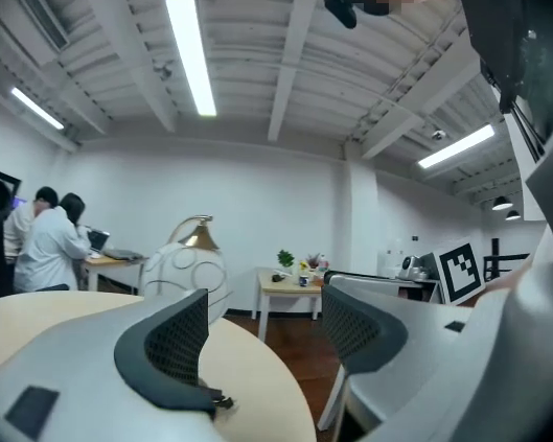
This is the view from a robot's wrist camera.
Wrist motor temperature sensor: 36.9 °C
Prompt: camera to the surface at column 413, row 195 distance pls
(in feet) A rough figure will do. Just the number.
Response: 10

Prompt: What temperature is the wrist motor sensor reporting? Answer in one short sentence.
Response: The wrist motor sensor reports 36.9 °C.

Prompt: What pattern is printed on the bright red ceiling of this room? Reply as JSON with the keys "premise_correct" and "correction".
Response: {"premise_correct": false, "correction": "The ceiling is not red; it is white or pale grey, with exposed beams and no printed pattern."}

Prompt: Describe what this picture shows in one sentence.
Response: A wide-angle view from a gripper shows its two open fingers above a pale round table, with a white rounded object with a gold-coloured top ahead and people standing at a desk in the background.

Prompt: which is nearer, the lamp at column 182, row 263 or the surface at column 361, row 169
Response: lamp at column 182, row 263

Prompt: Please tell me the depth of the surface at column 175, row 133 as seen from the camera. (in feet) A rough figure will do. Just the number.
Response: 7

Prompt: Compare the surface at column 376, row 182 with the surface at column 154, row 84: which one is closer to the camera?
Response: surface at column 154, row 84

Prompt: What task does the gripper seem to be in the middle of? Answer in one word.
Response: Grasping

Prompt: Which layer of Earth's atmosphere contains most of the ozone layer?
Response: The stratosphere

